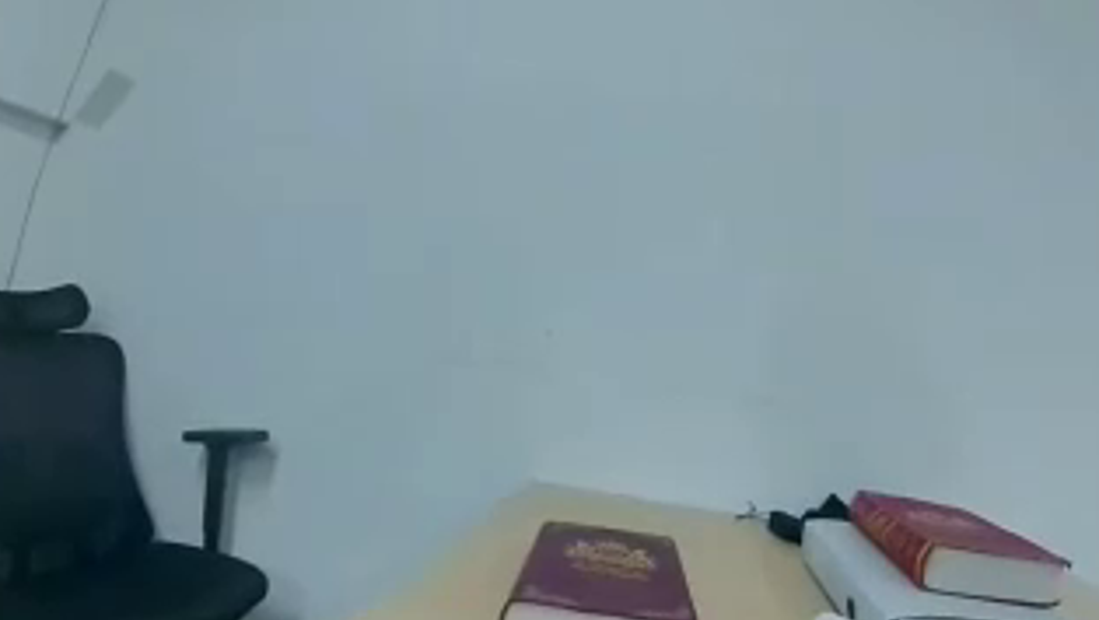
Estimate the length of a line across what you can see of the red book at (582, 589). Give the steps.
Physical size: about 15.6 cm
Edge pixels: (515, 578), (694, 608)
Size in pixels = sqrt((694 - 515)^2 + (608 - 578)^2) = 181 px
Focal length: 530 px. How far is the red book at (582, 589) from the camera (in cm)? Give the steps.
Distance = focal length * physical size / size in pixels = 530 * 15.6 / 181 = 45.7 cm
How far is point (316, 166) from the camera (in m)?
1.017
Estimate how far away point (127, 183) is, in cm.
109.4
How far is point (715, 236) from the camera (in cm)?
92.5
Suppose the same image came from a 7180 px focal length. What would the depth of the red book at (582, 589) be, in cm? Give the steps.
Distance = focal length * physical size / size in pixels = 7180 * 15.6 / 181 = 618.8 cm
